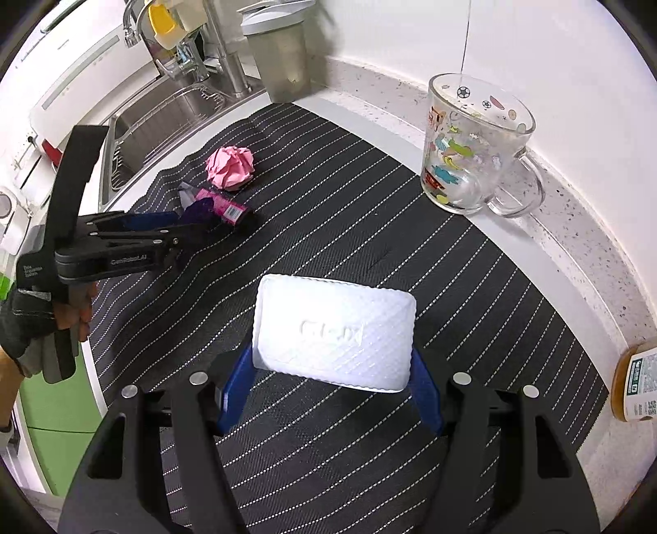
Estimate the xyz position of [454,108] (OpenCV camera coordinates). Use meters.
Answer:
(0.081, -0.101, 0.125)

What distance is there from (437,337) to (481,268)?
7.5cm

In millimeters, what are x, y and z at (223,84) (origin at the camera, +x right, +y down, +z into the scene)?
(-238, -413, 429)

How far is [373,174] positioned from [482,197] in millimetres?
113

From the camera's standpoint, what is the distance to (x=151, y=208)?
0.904 feet

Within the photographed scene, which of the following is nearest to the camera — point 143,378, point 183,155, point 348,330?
point 348,330

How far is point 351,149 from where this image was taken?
0.874ft

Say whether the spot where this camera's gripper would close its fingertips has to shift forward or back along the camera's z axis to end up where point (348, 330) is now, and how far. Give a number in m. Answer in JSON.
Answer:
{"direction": "back", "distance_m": 0.037}

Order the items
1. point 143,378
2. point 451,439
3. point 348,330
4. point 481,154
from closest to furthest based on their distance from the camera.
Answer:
point 451,439
point 348,330
point 481,154
point 143,378

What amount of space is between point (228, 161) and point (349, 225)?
0.139 m

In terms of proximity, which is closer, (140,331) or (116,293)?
(140,331)

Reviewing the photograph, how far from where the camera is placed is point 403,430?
0.151m

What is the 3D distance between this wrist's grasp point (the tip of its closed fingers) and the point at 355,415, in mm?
81

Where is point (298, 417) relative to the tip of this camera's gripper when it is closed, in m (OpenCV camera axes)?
(-0.024, 0.077, 0.035)

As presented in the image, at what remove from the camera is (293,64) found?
0.274 meters

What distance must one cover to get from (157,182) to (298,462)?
0.369 meters

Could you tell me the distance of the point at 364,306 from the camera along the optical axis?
94 mm

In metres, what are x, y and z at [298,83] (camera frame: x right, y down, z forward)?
(-0.045, -0.274, 0.306)

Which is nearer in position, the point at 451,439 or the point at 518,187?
the point at 451,439

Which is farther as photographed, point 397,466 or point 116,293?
point 116,293

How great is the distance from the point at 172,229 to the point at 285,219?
10.6cm

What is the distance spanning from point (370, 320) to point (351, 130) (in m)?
0.269

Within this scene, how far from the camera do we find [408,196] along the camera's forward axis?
0.757 ft

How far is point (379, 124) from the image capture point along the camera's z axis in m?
0.283

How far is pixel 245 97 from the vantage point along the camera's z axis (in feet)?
1.172

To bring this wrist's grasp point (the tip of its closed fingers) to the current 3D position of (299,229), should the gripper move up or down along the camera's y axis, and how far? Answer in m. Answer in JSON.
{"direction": "up", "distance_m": 0.070}

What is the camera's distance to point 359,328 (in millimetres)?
92
